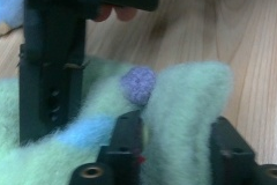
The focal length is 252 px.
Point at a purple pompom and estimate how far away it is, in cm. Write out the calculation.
Location: (138, 85)
Endpoints: (129, 100), (145, 67)
Size in pixels = √((145 - 129)² + (100 - 67)²) = 37 px
True size ≈ 1.6 cm
Distance = focal length · true size / size in pixels = 252 · 1.6 / 37 = 10.9 cm
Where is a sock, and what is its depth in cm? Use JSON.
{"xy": [179, 142], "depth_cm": 8.3}
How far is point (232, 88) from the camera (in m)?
0.13
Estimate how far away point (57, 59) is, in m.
0.09
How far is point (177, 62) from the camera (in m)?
0.15
